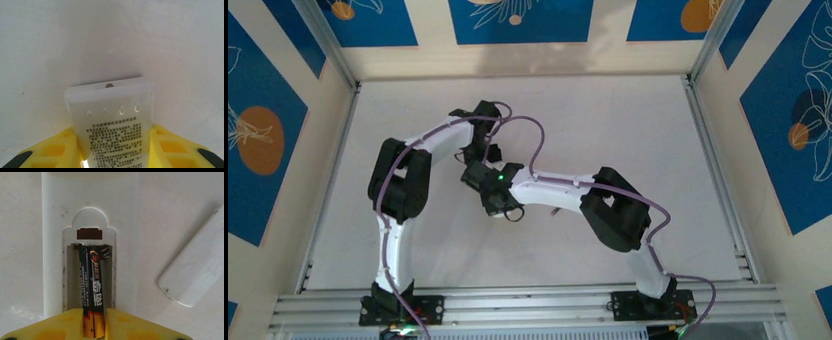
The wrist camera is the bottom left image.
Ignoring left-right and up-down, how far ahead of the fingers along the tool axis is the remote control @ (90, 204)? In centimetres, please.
About 2 centimetres
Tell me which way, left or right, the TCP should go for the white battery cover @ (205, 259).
Right
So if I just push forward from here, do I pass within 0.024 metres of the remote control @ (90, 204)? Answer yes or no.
No
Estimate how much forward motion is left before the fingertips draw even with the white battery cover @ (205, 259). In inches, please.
About 1 inch
